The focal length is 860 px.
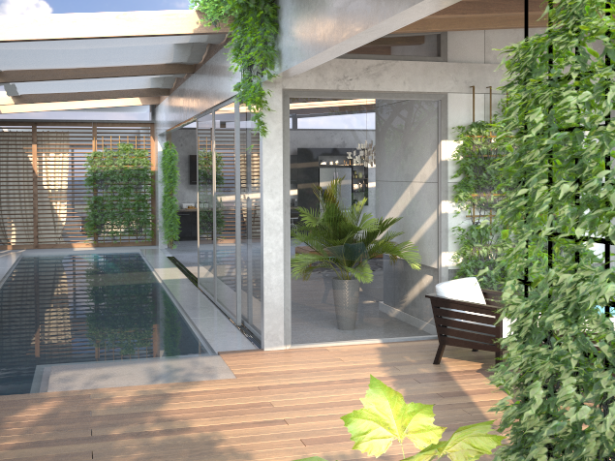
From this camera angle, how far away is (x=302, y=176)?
882 centimetres

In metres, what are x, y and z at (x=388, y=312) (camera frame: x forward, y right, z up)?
(9.15, 0.87, -0.87)

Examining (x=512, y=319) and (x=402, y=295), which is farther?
(x=402, y=295)

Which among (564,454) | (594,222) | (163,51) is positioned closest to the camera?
(594,222)

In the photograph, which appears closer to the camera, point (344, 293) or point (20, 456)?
point (20, 456)

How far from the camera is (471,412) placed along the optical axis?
647cm

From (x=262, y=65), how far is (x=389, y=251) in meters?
2.46

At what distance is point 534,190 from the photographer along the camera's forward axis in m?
3.56

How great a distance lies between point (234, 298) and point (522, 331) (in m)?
7.19

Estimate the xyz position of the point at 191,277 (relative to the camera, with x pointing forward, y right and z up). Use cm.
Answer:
(1508, -202, -81)

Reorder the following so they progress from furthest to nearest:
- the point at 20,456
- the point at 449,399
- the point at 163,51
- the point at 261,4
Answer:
the point at 163,51
the point at 261,4
the point at 449,399
the point at 20,456

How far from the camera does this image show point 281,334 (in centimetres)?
881

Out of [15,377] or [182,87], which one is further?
[182,87]

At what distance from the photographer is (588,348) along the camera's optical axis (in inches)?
128

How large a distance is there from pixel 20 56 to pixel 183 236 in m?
11.6

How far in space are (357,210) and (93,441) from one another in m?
3.99

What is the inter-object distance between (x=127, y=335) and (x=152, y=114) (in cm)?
1223

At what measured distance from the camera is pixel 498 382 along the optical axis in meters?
3.67

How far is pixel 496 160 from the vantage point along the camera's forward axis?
3793mm

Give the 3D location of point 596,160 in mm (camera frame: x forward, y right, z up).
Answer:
(3111, 1061, 258)

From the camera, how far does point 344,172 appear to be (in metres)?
8.92

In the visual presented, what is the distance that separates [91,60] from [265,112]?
474cm

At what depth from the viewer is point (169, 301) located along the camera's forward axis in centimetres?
1276
